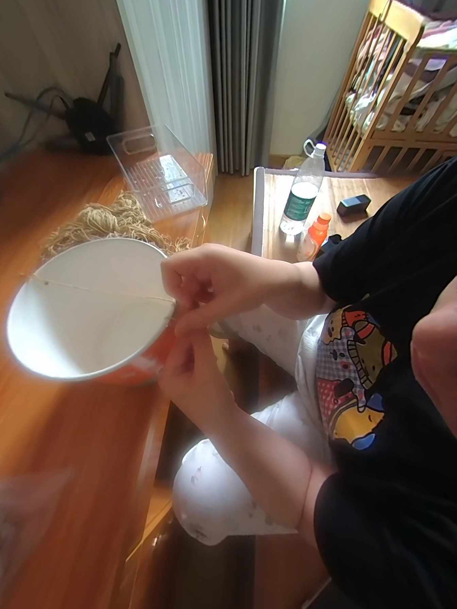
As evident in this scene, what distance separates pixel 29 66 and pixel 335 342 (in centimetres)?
88.3

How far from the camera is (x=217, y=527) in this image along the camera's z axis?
36.2 centimetres

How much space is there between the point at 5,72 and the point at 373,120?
1.319 meters

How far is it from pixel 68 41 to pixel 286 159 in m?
1.675

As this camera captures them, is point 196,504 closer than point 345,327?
No

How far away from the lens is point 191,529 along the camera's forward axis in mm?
369

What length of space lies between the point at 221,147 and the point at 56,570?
2.055 meters

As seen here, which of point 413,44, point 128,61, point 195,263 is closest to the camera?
point 195,263

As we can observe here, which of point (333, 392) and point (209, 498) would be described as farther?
point (209, 498)

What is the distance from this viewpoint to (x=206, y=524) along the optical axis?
36.2cm

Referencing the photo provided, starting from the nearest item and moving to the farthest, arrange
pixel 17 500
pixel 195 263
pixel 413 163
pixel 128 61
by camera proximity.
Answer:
1. pixel 195 263
2. pixel 17 500
3. pixel 128 61
4. pixel 413 163

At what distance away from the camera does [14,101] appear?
1.813 feet

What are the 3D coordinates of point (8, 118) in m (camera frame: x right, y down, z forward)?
(-0.582, -0.492, 0.578)

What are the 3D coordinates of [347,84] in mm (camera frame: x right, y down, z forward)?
(664, -1234, 1224)

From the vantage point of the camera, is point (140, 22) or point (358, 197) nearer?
point (140, 22)

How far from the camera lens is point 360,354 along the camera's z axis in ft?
0.973

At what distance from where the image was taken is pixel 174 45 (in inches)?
28.62

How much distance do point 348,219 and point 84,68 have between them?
0.979m

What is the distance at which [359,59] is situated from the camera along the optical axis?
108.8 centimetres

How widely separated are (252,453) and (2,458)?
284 mm

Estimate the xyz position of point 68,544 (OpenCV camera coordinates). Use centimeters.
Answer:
(-17.9, 26.9, 24.5)

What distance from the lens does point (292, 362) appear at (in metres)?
0.563

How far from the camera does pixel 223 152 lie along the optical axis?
1.697 m
